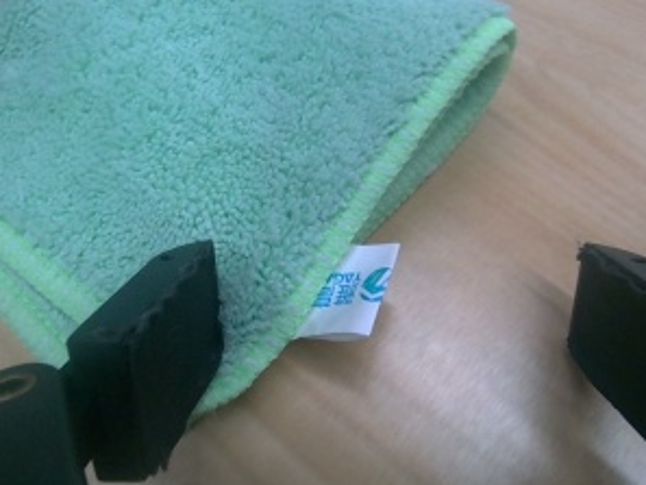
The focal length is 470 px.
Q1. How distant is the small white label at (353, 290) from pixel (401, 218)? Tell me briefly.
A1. About 3.4 centimetres, straight-line.

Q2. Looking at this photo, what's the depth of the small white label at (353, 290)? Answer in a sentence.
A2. Its depth is about 8.9 centimetres.

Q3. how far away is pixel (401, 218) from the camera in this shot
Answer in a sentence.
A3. The camera is 11.6 centimetres from pixel (401, 218).

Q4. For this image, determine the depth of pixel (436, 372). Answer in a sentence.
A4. The depth is 9.9 centimetres.

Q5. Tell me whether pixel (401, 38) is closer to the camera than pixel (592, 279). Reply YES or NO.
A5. NO

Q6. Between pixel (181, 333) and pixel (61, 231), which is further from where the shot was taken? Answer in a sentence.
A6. It's pixel (61, 231).

